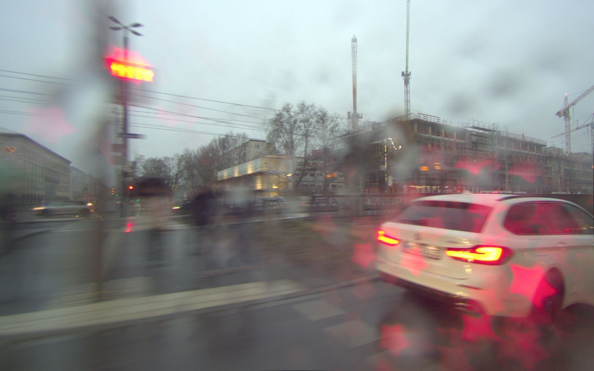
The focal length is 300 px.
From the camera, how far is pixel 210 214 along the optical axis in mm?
5357

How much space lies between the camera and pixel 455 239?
2.83 meters

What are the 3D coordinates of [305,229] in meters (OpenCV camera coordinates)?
(0.25, 1.50, 11.48)

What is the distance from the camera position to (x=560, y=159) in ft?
93.1

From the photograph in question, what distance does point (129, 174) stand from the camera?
601 centimetres

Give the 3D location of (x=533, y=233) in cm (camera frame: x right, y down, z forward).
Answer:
(254, 48, 330)

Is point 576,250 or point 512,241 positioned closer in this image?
point 512,241

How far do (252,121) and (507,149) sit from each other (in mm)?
20549

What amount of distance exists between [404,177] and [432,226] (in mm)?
78045

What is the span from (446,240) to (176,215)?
5.29 m

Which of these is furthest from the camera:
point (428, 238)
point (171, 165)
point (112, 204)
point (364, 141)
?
point (364, 141)

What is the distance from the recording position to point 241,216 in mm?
5805

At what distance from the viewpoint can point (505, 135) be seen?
23.2 meters

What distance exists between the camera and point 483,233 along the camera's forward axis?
9.83ft

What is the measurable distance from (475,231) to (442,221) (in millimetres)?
298

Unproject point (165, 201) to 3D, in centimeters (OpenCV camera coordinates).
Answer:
(-273, 27, 622)

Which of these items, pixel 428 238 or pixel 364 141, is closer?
pixel 428 238

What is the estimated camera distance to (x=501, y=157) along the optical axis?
77.0ft

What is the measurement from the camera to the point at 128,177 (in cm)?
592

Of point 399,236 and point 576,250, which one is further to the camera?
point 576,250

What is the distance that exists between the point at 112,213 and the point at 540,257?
1948 inches

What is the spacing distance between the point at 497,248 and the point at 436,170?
19773 mm

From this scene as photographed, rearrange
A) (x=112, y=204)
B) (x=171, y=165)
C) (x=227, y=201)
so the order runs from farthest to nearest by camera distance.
1. (x=112, y=204)
2. (x=171, y=165)
3. (x=227, y=201)
